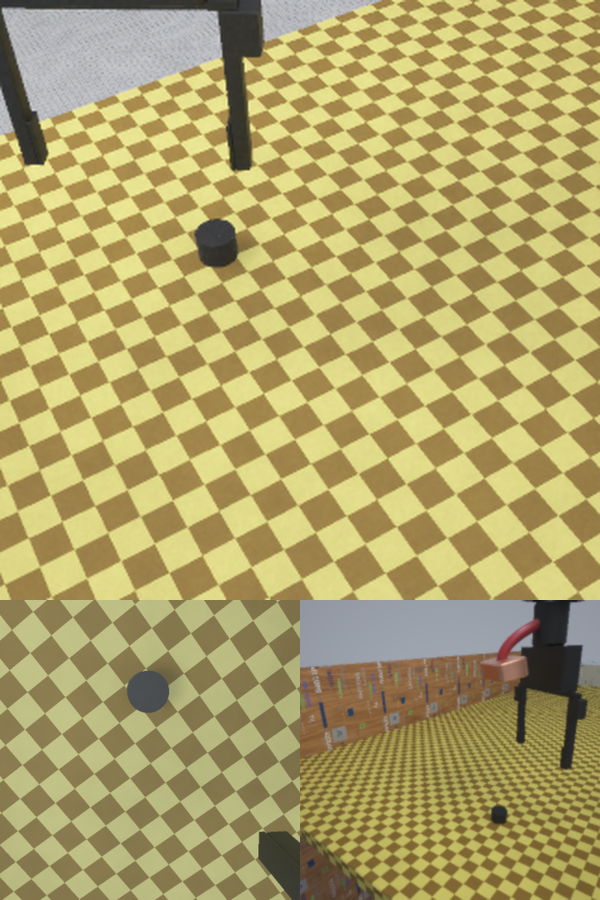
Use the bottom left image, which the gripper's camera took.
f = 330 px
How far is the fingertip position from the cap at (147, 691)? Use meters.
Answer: roughly 0.121 m
